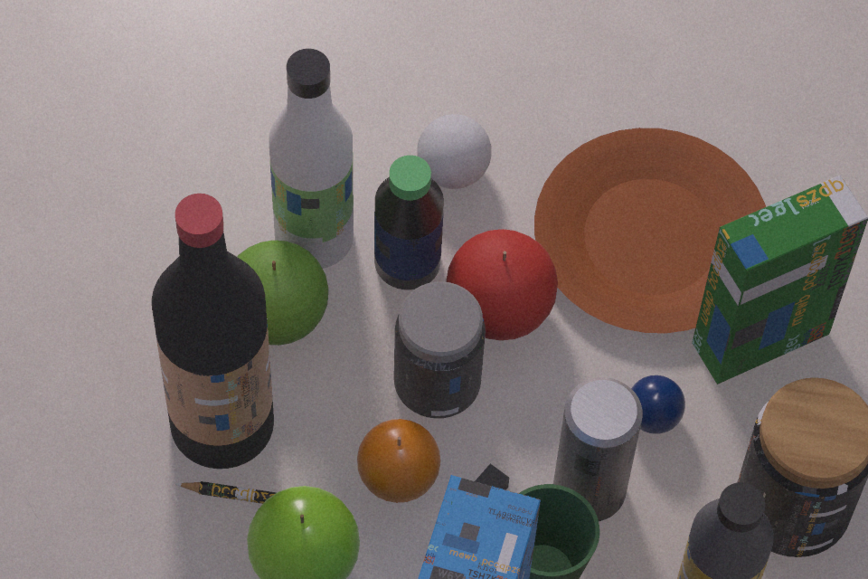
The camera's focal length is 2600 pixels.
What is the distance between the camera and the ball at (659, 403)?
about 1.87 meters
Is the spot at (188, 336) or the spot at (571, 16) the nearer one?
the spot at (188, 336)
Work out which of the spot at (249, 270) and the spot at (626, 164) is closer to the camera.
the spot at (249, 270)
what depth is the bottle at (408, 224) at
about 1.88 meters
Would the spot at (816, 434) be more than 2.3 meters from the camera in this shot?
no
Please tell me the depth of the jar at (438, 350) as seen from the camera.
about 1.82 meters
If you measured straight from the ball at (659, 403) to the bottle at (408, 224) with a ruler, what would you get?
about 0.22 meters
